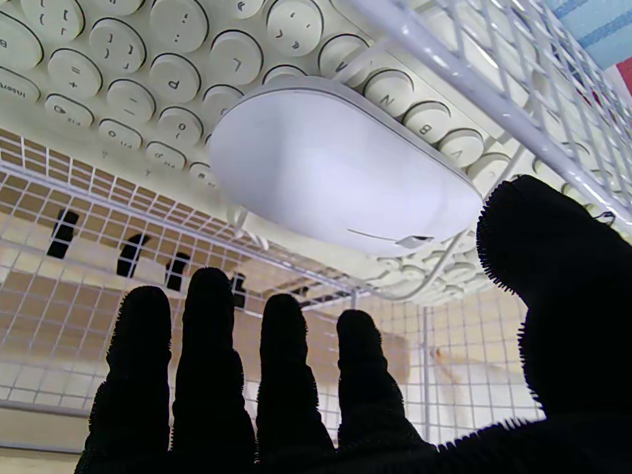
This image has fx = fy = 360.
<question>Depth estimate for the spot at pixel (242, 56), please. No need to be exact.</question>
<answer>115 millimetres</answer>
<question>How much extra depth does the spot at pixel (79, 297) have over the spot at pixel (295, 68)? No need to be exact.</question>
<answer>278 millimetres</answer>
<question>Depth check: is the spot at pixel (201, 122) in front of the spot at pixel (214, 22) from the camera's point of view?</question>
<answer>no</answer>
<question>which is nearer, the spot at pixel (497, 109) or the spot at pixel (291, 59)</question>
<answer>the spot at pixel (497, 109)</answer>
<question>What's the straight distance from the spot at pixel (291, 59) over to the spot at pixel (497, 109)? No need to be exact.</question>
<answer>74 millimetres</answer>
